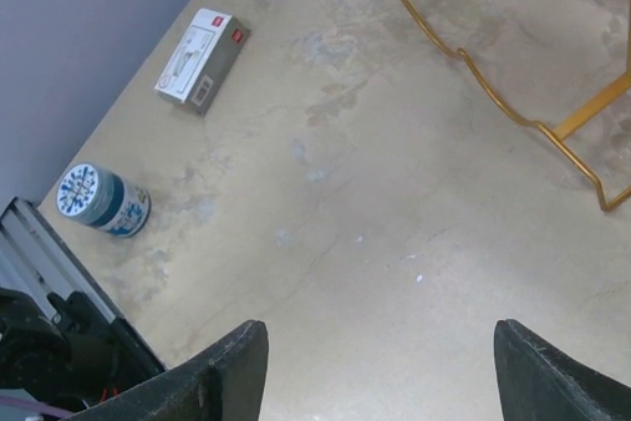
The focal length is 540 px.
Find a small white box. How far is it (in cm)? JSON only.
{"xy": [205, 54], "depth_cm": 59.0}
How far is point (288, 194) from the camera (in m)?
0.546
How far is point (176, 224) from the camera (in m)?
0.593
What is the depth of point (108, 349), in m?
0.555
